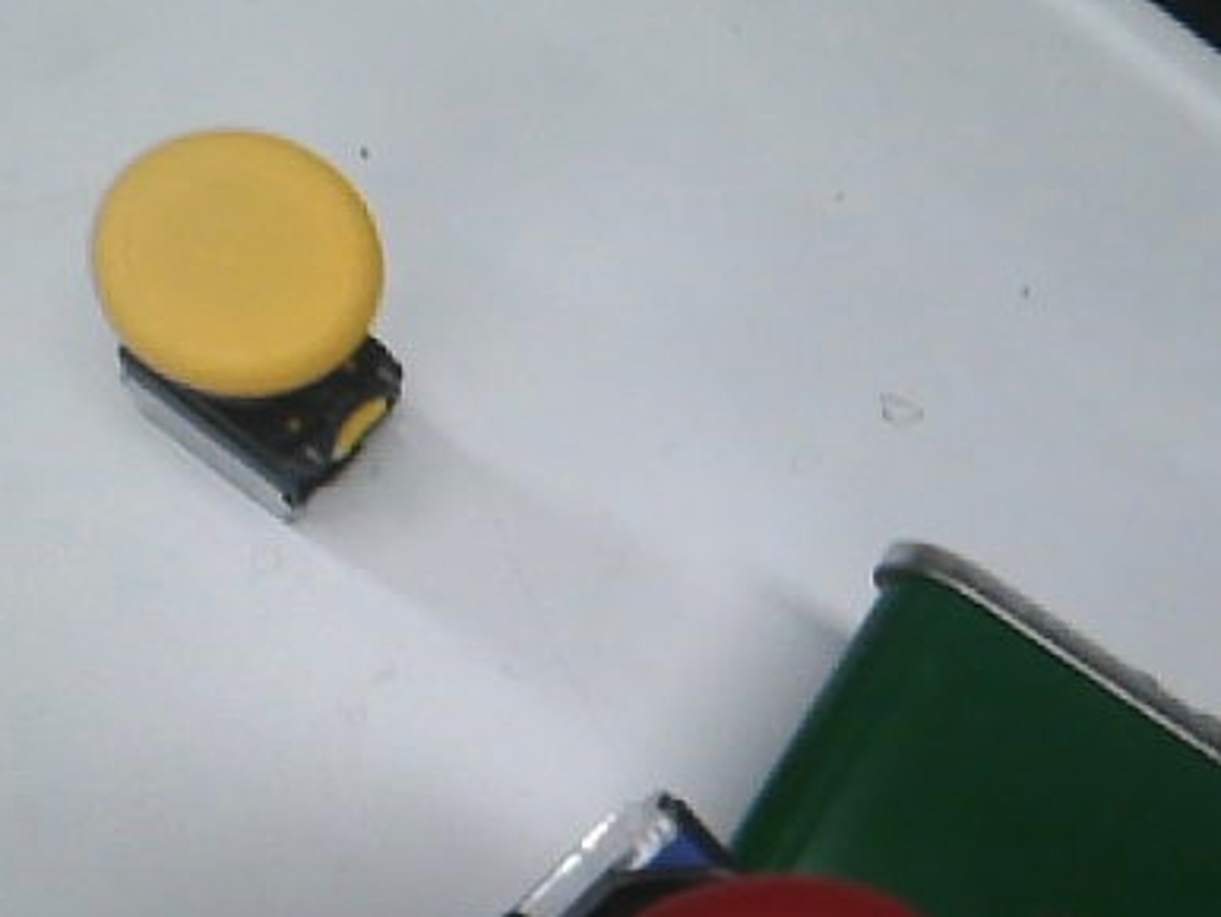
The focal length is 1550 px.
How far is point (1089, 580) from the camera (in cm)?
32.1
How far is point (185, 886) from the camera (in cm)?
26.9
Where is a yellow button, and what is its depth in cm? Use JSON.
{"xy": [235, 241], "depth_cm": 21.4}
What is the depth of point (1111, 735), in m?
0.240
